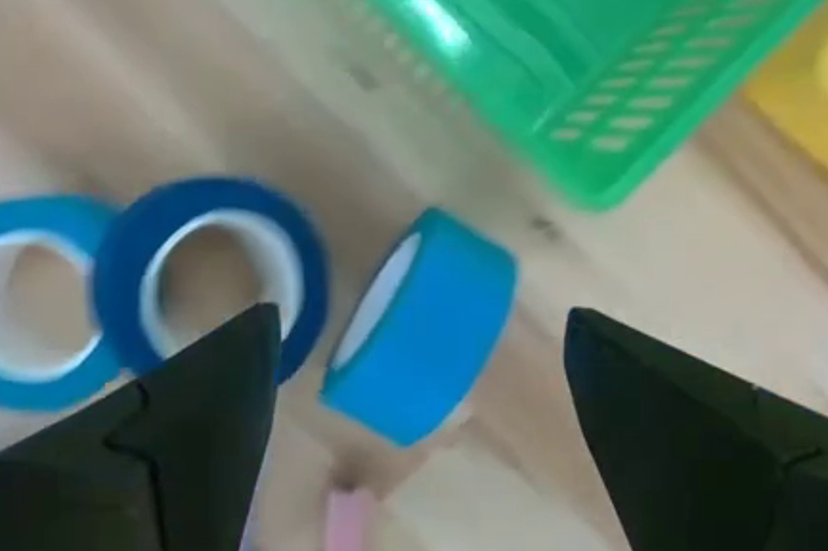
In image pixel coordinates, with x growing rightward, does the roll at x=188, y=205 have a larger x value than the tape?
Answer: no
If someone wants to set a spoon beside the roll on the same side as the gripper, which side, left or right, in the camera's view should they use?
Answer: right
